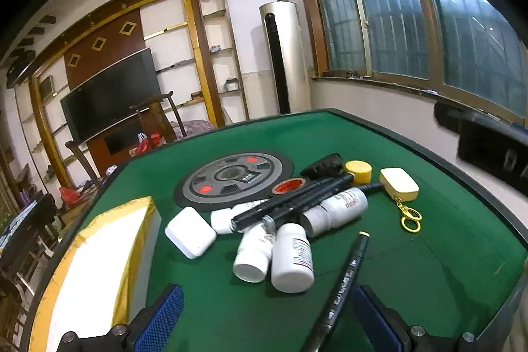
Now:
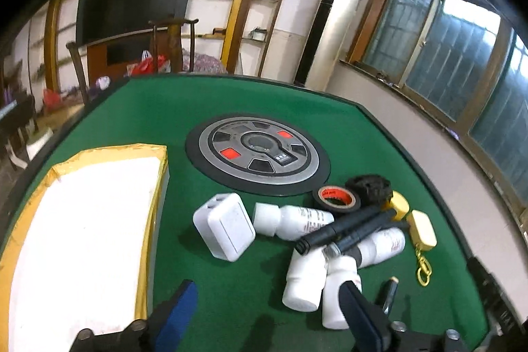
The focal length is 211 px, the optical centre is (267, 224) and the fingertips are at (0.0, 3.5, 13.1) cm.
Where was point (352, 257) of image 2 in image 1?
[297, 224]
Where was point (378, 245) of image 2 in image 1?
[328, 208]
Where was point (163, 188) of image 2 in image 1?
[152, 225]
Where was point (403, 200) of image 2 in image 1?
[363, 164]
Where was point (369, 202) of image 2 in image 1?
[317, 177]
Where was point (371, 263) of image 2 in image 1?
[328, 226]
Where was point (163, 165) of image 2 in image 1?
[149, 208]
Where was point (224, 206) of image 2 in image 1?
[181, 218]
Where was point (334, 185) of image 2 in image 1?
[289, 179]
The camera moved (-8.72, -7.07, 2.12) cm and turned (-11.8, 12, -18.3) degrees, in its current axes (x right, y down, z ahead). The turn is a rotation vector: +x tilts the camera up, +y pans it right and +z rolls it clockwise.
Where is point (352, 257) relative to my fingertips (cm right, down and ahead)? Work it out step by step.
Match in image 1: (297, 224)
Lens distortion: small
With the camera's turn undone = (297, 224) rotated by (11.8, -12, 18.3) degrees = (259, 183)
Disparity in x = 259 − 352 = -93 px
Pixels from centre = 259 − 267 = -8 px
Depth = (focal length × move right − pixels from centre × move ahead) / disparity = (211 × (-8.72) − (-8) × 2.12) / (-93) = (-1839.92 − (-16.96)) / (-93) = -1822.96 / (-93) = 19.6 cm
Right of the camera ≈ 8.5 cm
Down from the camera ≈ 3.3 cm
Offset = (right, down, depth) − fingertips = (8.5, 3.3, 19.6) − (0.0, 3.5, 13.1) = (8.5, -0.2, 6.5) cm
Would the fingertips close on that exact spot? no
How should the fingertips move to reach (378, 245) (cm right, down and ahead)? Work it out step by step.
Match in image 1: (328, 208)
Lens distortion: too large to triangulate
Estimated depth ≈ 19.8 cm
Right of the camera ≈ 11.6 cm
Down from the camera ≈ 2.2 cm
Offset = (right, down, depth) − fingertips = (11.6, 2.2, 19.8) − (0.0, 3.5, 13.1) = (11.6, -1.3, 6.7) cm
Would the fingertips close on that exact spot? no
